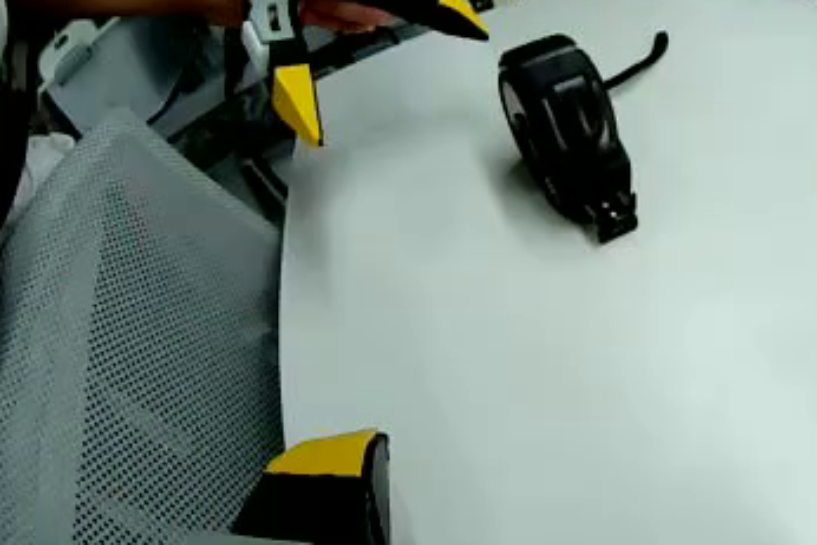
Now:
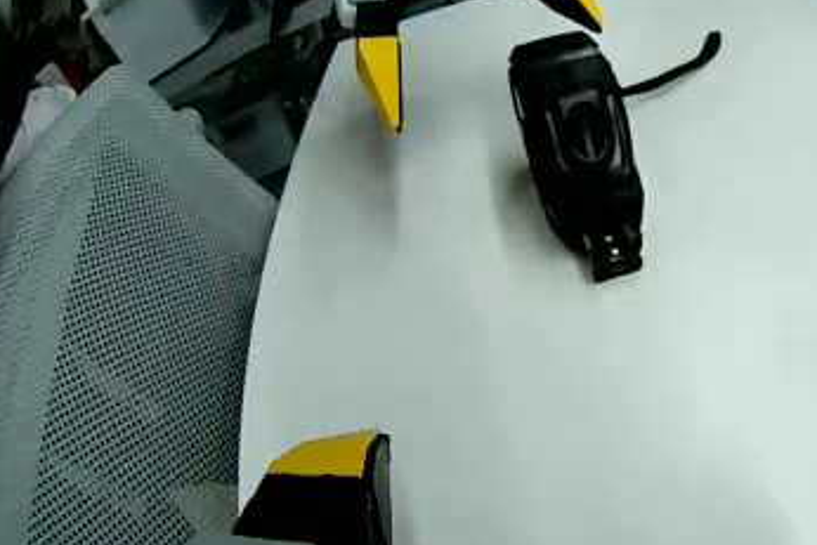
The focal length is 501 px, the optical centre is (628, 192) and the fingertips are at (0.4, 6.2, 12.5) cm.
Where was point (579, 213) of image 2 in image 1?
[579, 185]
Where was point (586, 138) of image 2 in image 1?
[581, 116]
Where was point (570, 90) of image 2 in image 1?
[561, 79]
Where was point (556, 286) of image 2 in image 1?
[561, 251]
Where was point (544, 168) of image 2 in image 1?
[542, 151]
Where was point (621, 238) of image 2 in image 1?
[616, 203]
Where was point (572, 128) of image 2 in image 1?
[567, 109]
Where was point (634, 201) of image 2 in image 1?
[623, 171]
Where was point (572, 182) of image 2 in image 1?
[569, 160]
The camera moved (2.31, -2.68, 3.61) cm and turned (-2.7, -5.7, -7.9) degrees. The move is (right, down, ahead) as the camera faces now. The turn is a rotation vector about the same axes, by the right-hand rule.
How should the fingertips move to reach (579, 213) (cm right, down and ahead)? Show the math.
Same point in image 1: (579, 185)
Lens distortion: small
Without the rotation = (579, 185) rotated by (2.7, 5.7, 7.9) degrees = (632, 158)
Shift in y = 158 - 213 = -55 px
Pixels from centre = 158 - 192 = -34 px
Depth = (focal length · move down - pixels from centre · move ahead) / shift = (501 · (-2.68) - (-34) · 3.61) / (-55) = (-1342.68 - (-122.74)) / (-55) = -1219.94 / (-55) = 22.2 cm
Right of the camera = (x - centre x) · depth / focal length = (579 - 628) · 22.2 / 501 = -2.2 cm
Down from the camera = (y - centre y) · depth / focal length = (213 - 192) · 22.2 / 501 = 0.9 cm
From the fingertips = (right, down, depth) - fingertips = (-2.2, 0.9, 22.2) - (0.4, 6.2, 12.5) = (-2.6, -5.3, 9.7) cm
Between the fingers? no
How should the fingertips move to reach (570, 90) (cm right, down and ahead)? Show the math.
Same point in image 1: (561, 79)
Lens distortion: small
Without the rotation = (561, 79) rotated by (2.7, 5.7, 7.9) degrees = (628, 50)
Shift in x = 628 - 570 = 58 px
Pixels from centre = 628 - 628 = 0 px
Depth = (focal length · move right - pixels from centre · move ahead) / shift = (501 · 2.31 - 0 · 3.61) / 58 = (1157.31 - 0) / 58 = 1157.31 / 58 = 20.0 cm
Right of the camera ≈ -2.4 cm
Down from the camera ≈ -4.2 cm
From the fingertips = (right, down, depth) - fingertips = (-2.4, -4.2, 20.0) - (0.4, 6.2, 12.5) = (-2.8, -10.4, 7.5) cm
Between the fingers? no
